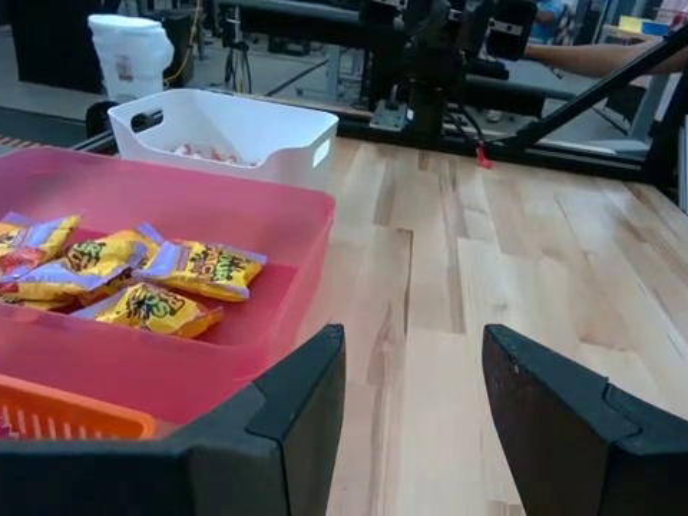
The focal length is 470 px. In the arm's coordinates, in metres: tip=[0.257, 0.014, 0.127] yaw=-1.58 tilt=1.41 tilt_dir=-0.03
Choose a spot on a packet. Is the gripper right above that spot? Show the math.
Packet: at (17, 244)
Going straight down, the gripper lands: below the image
Error right in the image ≈ -0.236 m
Error up in the image ≈ 0.183 m
Image right, in the arm's axes = (cos(yaw), sin(yaw)) = (cos(-1.58), sin(-1.58)) = (-0.009, -1.000)
Image up, in the arm's axes = (-sin(yaw), cos(yaw)) = (1.000, -0.009)
Move = error right × image right + error up × image up = -0.236 × (-0.009, -1.000) + 0.183 × (1.000, -0.009) = (0.185, 0.234) m
Target = tip + move = (0.257, 0.014) + (0.185, 0.234) = (0.442, 0.248) m
Length of the move = √(0.185² + 0.234²) = 0.298 m
Lined up (within 0.02 m)? 0.298 ≥ 0.02, so no
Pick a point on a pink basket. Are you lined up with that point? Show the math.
Pink basket: at (164, 374)
Going straight down, the gripper lands: below the image
Error right in the image ≈ -0.099 m
Error up in the image ≈ 0.078 m
Image right, in the arm's axes = (cos(yaw), sin(yaw)) = (cos(-1.58), sin(-1.58)) = (-0.009, -1.000)
Image up, in the arm's axes = (-sin(yaw), cos(yaw)) = (1.000, -0.009)
Move = error right × image right + error up × image up = -0.099 × (-0.009, -1.000) + 0.078 × (1.000, -0.009) = (0.079, 0.098) m
Target = tip + move = (0.257, 0.014) + (0.079, 0.098) = (0.336, 0.112) m
Length of the move = √(0.079² + 0.098²) = 0.126 m
Lined up (within 0.02 m)? 0.126 ≥ 0.02, so no
